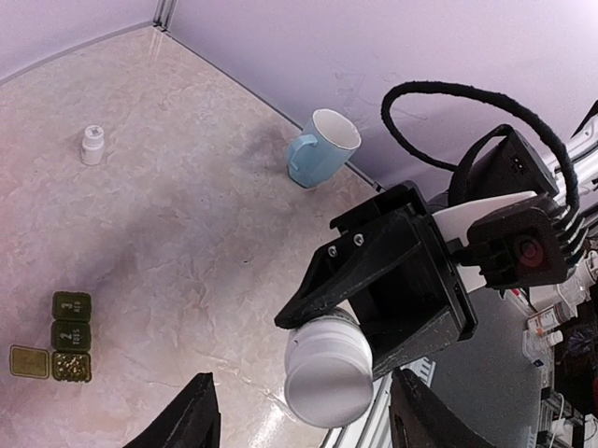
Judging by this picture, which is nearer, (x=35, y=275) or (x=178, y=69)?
(x=35, y=275)

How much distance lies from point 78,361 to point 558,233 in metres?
0.36

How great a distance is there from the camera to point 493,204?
0.488 feet

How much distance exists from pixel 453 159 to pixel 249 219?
418 mm

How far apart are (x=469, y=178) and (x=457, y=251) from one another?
0.07m

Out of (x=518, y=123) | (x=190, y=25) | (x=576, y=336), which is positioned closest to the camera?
(x=518, y=123)

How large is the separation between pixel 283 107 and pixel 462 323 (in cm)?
63.3

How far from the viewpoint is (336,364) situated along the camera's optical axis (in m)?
0.10

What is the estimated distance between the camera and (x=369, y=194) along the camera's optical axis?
603mm

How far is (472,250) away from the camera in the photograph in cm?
14.0

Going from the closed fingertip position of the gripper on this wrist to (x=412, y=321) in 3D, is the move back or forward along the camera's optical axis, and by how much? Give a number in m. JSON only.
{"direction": "forward", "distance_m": 0.064}

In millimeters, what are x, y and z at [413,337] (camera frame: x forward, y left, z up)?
(141, -53, -52)

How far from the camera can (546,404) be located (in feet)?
1.76

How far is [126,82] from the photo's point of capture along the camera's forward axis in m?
0.47

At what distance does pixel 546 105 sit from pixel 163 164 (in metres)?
0.64

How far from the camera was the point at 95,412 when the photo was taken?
24.1 centimetres

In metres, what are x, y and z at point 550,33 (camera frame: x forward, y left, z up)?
(0.367, -0.413, 0.316)

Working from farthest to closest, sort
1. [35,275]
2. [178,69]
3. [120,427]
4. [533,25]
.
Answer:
[178,69], [533,25], [35,275], [120,427]

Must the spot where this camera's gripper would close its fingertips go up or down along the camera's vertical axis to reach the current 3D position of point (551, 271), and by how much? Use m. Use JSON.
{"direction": "up", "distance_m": 0.032}

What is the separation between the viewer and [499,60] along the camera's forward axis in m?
0.44

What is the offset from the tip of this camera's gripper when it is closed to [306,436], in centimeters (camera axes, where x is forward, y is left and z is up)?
(22.9, -0.6, -19.1)

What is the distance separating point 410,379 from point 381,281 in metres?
0.10

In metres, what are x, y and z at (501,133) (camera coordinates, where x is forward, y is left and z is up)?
(0.197, -0.141, 0.064)

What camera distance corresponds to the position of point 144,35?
0.56m

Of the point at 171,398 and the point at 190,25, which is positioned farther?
the point at 190,25

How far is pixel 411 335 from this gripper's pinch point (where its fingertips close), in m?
0.07

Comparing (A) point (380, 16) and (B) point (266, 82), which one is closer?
(A) point (380, 16)
